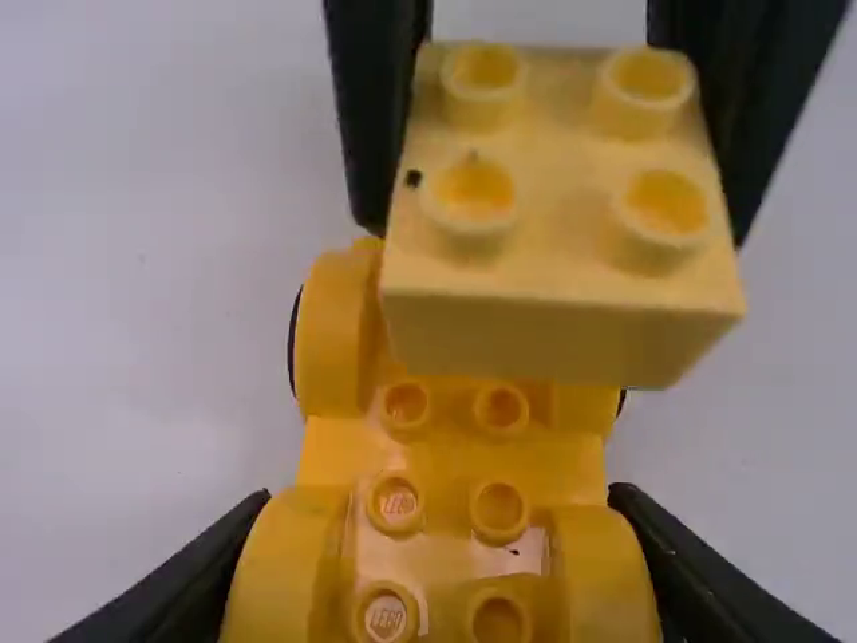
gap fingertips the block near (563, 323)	5.6 cm
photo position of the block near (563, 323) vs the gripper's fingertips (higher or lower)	higher
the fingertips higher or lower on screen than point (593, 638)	higher
